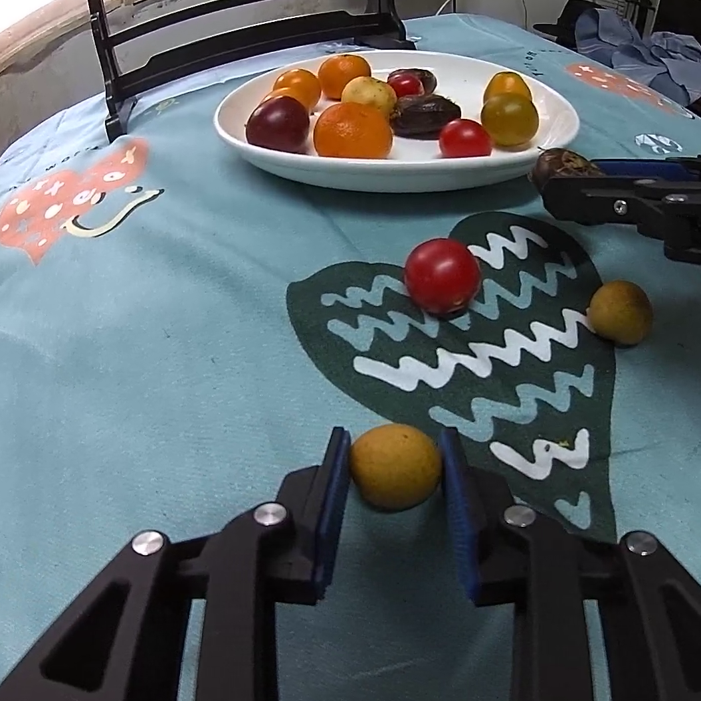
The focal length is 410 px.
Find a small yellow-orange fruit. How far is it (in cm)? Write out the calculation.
Location: (394, 467)
Endpoints: (354, 485), (437, 448)
Span in pixels = sqrt((437 - 354)^2 + (485 - 448)^2) = 91 px
Real span ≈ 2.5 cm
Distance = focal length * real span / span in pixels = 410 * 2.5 / 91 = 11.3 cm
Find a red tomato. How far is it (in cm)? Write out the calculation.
Location: (441, 276)
Endpoints: (428, 240), (456, 313)
Span in pixels = sqrt((456 - 428)^2 + (313 - 240)^2) = 78 px
Real span ≈ 3.0 cm
Distance = focal length * real span / span in pixels = 410 * 3.0 / 78 = 15.8 cm
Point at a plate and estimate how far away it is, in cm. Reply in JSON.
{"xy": [286, 159], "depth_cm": 18.0}
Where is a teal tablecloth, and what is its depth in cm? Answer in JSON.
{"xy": [94, 345], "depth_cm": 15.3}
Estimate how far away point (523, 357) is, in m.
0.155
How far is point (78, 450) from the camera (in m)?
0.123
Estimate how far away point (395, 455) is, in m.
0.107
